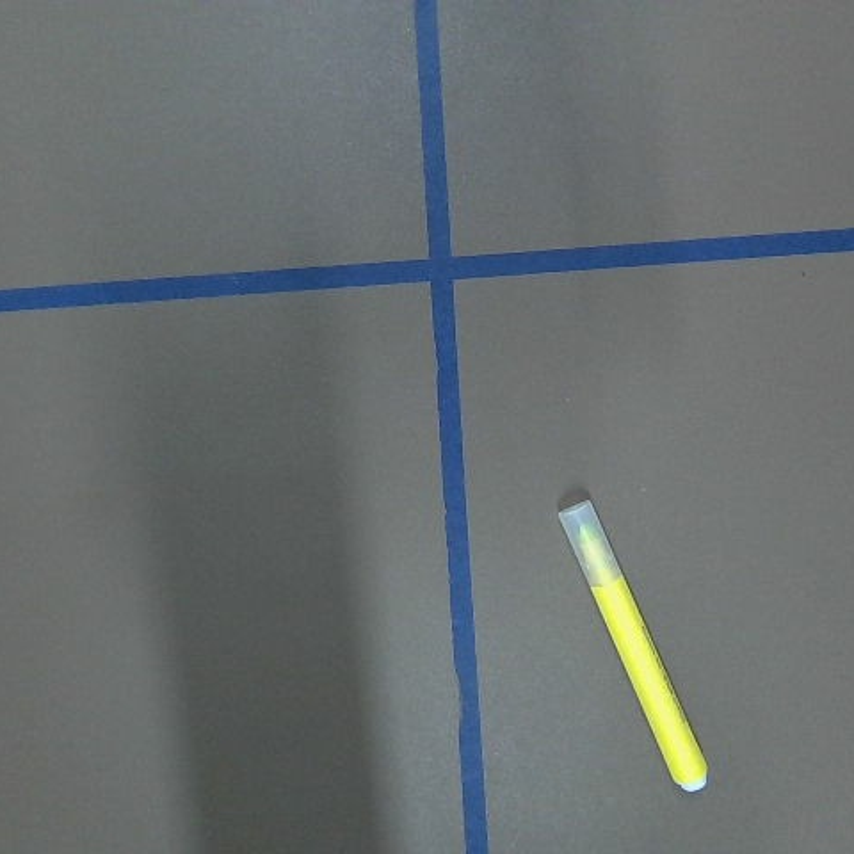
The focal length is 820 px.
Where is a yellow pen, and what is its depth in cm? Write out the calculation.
Pixel: (630, 636)
Opposite edges: (575, 506), (697, 789)
Span in pixels = sqrt((697 - 575)^2 + (789 - 506)^2) = 308 px
Real span ≈ 13.8 cm
Depth = focal length * real span / span in pixels = 820 * 13.8 / 308 = 36.7 cm
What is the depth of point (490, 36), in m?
0.366
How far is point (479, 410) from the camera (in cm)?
37.0
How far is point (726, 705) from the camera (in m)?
0.370
